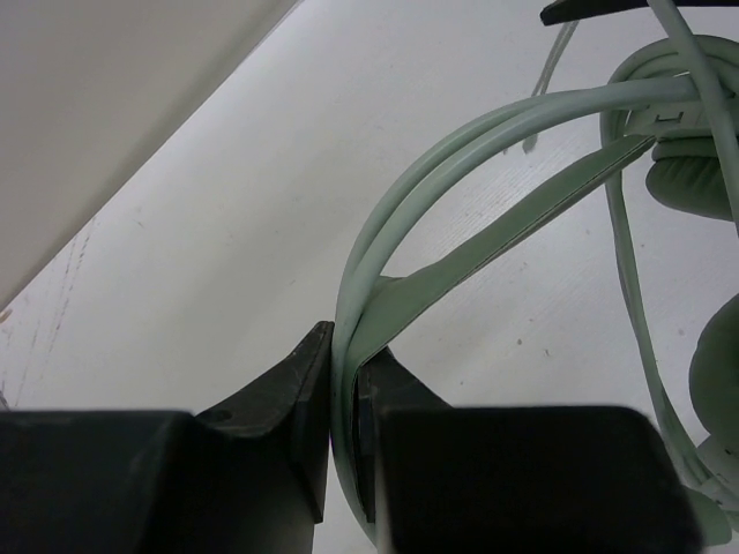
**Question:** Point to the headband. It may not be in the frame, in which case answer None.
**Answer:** column 462, row 149

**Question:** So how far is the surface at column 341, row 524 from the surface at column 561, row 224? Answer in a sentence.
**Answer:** The distance is about 15.2 inches.

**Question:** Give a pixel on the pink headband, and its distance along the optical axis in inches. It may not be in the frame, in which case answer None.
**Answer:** None

